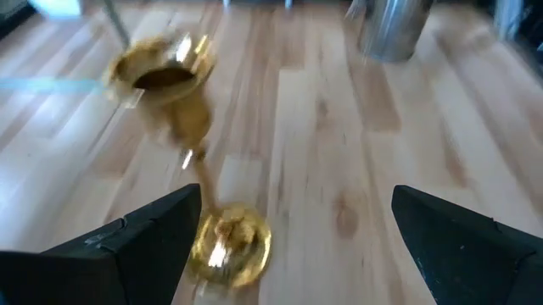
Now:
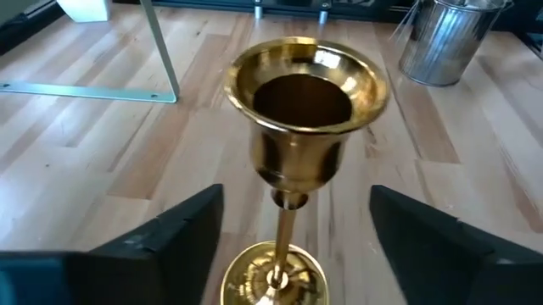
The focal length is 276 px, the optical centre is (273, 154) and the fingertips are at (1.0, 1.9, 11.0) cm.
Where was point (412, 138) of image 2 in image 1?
[360, 111]
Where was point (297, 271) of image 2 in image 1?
[238, 224]
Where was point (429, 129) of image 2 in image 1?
[378, 102]
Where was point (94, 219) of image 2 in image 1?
[74, 197]
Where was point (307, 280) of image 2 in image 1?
[248, 232]
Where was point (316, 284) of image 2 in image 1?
[256, 235]
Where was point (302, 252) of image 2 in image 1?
[250, 210]
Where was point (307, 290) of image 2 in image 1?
[247, 242]
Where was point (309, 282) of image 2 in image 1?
[249, 234]
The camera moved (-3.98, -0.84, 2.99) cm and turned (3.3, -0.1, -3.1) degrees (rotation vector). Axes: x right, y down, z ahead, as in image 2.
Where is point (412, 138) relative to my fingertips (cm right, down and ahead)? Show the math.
In image 1: (360, 111)
Lens distortion: small
Without the rotation = (360, 111) rotated by (-3.3, 0.1, 3.1) degrees = (362, 132)
Shift in x = 362 − 412 = -50 px
Pixels from centre = 362 − 273 = 89 px
Depth = (focal length × move right − pixels from centre × move ahead) ÷ shift = (276 × (-3.98) − 89 × 2.99) ÷ (-50) = (-1098.48 − 266.11) ÷ (-50) = -1364.59 ÷ (-50) = 27.3 cm
Right of the camera ≈ 13.9 cm
Down from the camera ≈ -1.6 cm
From the fingertips = (right, down, depth) − fingertips = (13.9, -1.6, 27.3) − (1.0, 1.9, 11.0) = (12.9, -3.5, 16.3) cm
Between the fingers? no
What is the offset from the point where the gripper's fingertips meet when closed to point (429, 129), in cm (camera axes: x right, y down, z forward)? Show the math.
In image 1: (378, 102)
Lens distortion: small
Without the rotation = (378, 102) rotated by (-3.3, 0.1, 3.1) degrees = (380, 124)
Shift in x = 380 − 429 = -49 px
Pixels from centre = 380 − 273 = 107 px
Depth = (focal length × move right − pixels from centre × move ahead) ÷ shift = (276 × (-3.98) − 107 × 2.99) ÷ (-49) = (-1098.48 − 319.93) ÷ (-49) = -1418.41 ÷ (-49) = 28.9 cm
Right of the camera ≈ 16.5 cm
Down from the camera ≈ -2.7 cm
From the fingertips = (right, down, depth) − fingertips = (16.5, -2.7, 28.9) − (1.0, 1.9, 11.0) = (15.5, -4.6, 17.9) cm
Between the fingers? no
